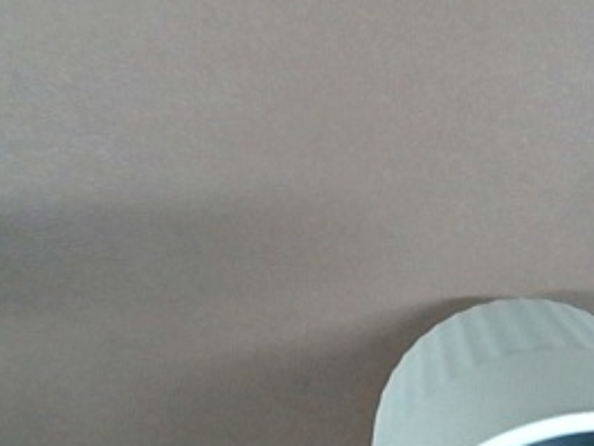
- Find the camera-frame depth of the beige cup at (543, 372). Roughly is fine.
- I'd estimate 6 inches.
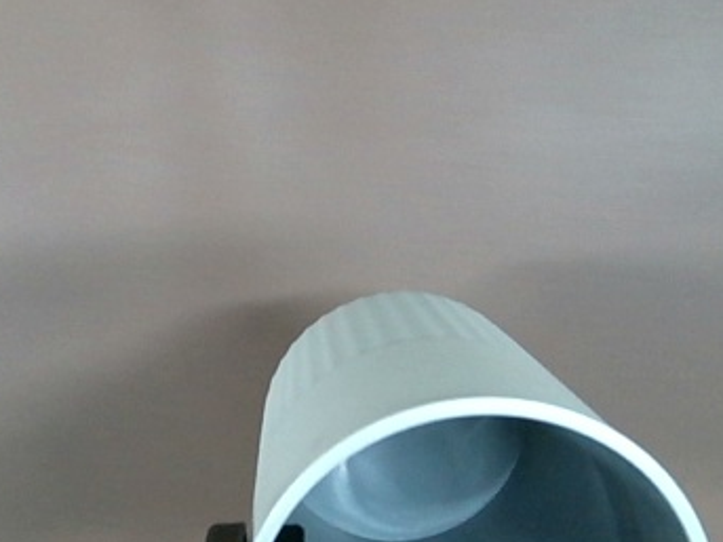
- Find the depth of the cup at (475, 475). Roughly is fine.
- I'd estimate 9 inches.
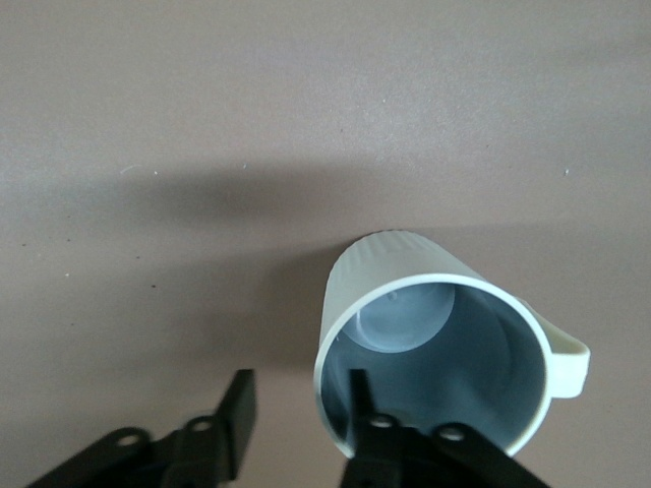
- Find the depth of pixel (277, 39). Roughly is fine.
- I'd estimate 8 inches.
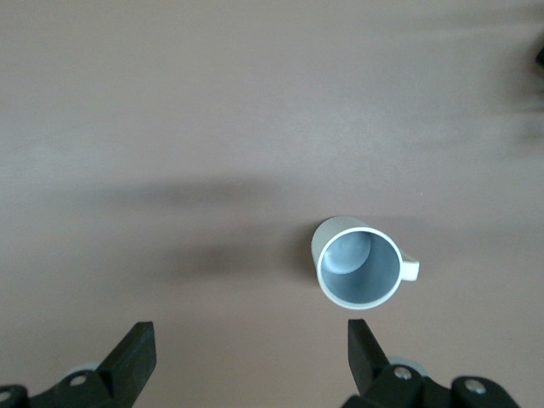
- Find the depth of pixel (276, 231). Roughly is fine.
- I'd estimate 16 inches.
